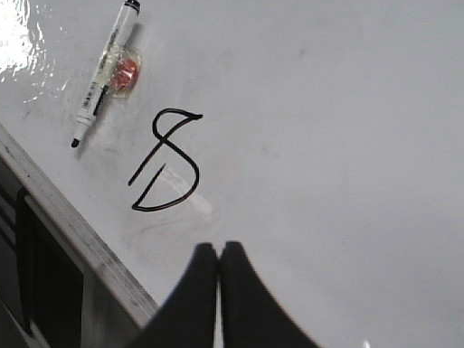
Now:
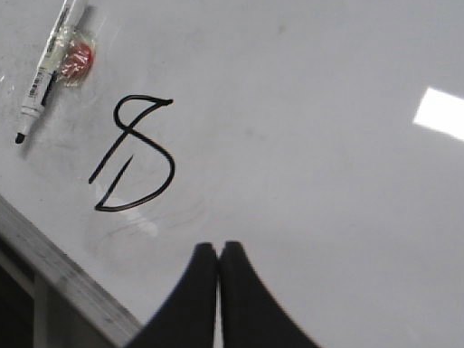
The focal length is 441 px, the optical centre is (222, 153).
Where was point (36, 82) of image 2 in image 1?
[89, 95]
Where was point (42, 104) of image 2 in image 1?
[94, 114]
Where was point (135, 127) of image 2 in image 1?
[169, 138]
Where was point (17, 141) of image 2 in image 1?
[73, 145]
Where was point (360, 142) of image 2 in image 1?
[361, 166]
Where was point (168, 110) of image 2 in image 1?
[198, 124]
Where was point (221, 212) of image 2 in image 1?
[234, 220]
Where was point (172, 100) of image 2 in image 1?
[202, 115]
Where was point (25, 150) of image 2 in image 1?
[79, 152]
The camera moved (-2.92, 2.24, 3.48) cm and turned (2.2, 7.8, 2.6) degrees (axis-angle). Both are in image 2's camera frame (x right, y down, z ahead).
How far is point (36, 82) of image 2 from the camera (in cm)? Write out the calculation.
Match in image 1: (89, 95)
Lens distortion: small
Without the rotation = (89, 95) rotated by (-2.2, -7.8, -2.6) degrees = (19, 117)
Shift in y = 117 - 82 = 35 px
Pixels from centre = 117 - 153 = -36 px
Depth = (focal length · move down - pixels from centre · move ahead) / shift = (441 · 2.24 - (-36) · 3.48) / 35 = (987.84 - (-125.28)) / 35 = 1113.12 / 35 = 31.8 cm
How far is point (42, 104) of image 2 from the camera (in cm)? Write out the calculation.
Match in image 1: (94, 114)
Lens distortion: small
Without the rotation = (94, 114) rotated by (-2.2, -7.8, -2.6) degrees = (25, 137)
Shift in y = 137 - 104 = 33 px
Pixels from centre = 137 - 153 = -16 px
Depth = (focal length · move down - pixels from centre · move ahead) / shift = (441 · 2.24 - (-16) · 3.48) / 33 = (987.84 - (-55.68)) / 33 = 1043.52 / 33 = 31.6 cm
